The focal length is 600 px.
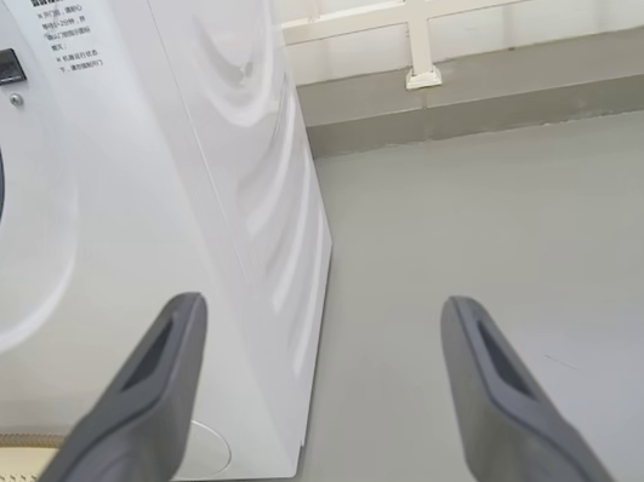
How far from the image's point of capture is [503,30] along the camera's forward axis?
112.6 centimetres

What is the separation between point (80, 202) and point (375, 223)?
1.875ft

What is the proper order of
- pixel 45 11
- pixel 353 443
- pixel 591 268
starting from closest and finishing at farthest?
1. pixel 45 11
2. pixel 353 443
3. pixel 591 268

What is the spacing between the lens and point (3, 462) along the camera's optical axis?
0.558 meters

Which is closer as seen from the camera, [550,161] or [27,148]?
[27,148]

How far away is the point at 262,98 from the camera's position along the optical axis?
585mm

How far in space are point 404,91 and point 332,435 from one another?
68.2cm

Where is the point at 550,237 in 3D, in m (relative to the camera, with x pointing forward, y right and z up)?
(0.794, 0.303, 0.005)

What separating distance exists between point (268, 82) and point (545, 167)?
0.522 m

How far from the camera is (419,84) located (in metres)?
1.077

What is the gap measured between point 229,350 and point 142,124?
0.196 metres

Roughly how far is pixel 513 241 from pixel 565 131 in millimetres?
312

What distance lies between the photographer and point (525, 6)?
3.616 ft

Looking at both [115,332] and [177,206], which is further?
[115,332]

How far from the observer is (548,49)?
3.677ft

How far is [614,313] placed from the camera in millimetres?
664

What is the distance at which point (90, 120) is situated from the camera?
36.6 centimetres

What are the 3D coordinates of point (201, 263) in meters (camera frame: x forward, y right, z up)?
(0.424, -0.084, -0.016)

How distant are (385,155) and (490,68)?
25.9 cm

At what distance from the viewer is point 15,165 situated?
16.32 inches

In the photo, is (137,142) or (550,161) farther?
(550,161)

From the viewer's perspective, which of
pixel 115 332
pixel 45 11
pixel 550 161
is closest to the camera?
pixel 45 11

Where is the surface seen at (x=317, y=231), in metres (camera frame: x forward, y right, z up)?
(0.763, -0.004, 0.012)
